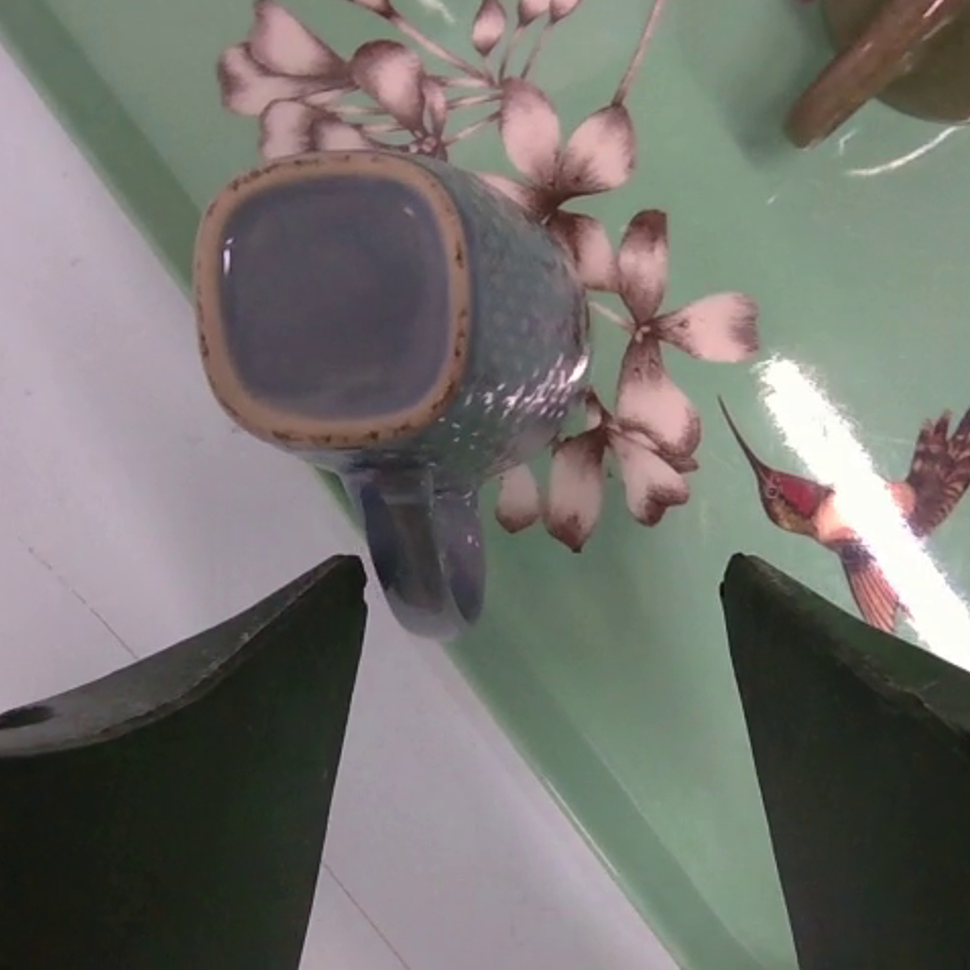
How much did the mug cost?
Can't tell from the photo.
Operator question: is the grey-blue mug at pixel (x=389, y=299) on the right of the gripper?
Nope
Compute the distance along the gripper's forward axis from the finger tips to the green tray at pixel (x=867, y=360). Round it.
Approximately 6 centimeters
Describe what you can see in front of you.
A glazed grey-blue mug with an unglazed tan rim around its base lies upside down or tipped over on a green tray decorated with pale flowers and a hummingbird. Part of a brownish-green object with a handle-like piece shows at the top right, and the tray rests on a whitish surface. My two dark gripper fingers reach in from the bottom corners.
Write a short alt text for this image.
A robot gripper near a glazed mug on a green tray with a floral and hummingbird design.
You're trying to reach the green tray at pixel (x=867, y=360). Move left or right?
Right
